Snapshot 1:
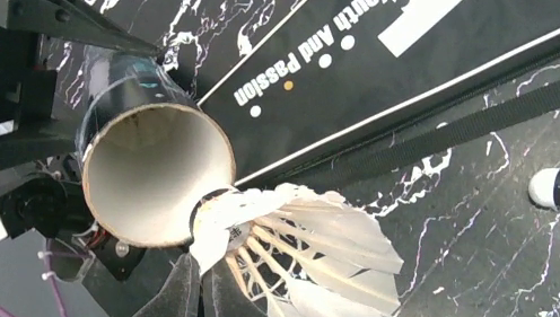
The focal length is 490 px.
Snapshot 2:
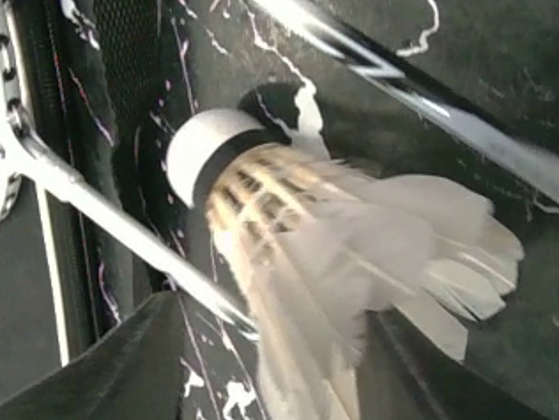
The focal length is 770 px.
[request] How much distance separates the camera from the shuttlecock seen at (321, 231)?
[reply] about 150 mm
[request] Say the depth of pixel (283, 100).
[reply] about 188 mm
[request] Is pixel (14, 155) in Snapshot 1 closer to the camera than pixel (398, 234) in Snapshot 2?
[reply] nope
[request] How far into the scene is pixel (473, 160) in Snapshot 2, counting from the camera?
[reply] about 167 mm
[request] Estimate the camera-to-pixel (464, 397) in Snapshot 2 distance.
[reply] about 92 mm
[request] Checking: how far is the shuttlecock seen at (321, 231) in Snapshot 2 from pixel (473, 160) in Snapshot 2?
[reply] about 41 mm
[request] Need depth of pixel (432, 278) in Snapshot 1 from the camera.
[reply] about 393 mm
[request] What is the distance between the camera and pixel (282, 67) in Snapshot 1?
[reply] about 469 mm
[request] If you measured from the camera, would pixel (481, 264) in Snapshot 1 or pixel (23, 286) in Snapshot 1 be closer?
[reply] pixel (481, 264) in Snapshot 1
